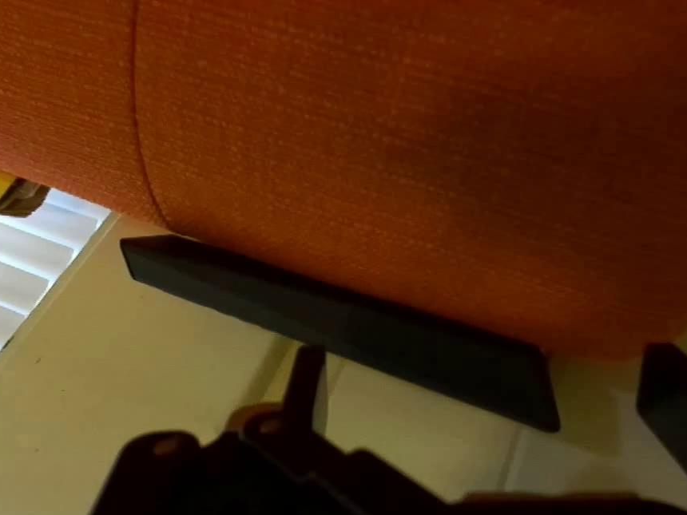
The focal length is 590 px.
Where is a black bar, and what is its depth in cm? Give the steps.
Location: (485, 368)
Edge pixels: (126, 238), (552, 393)
Apparent size = sqrt((552 - 126)**2 + (393 - 238)**2) = 453 px
True size ~ 17.8 cm
Distance from the camera = focal length * true size / apparent size = 590 * 17.8 / 453 = 23.2 cm
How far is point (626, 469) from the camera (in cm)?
23.5
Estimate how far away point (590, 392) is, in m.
0.25
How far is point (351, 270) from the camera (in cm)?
21.7
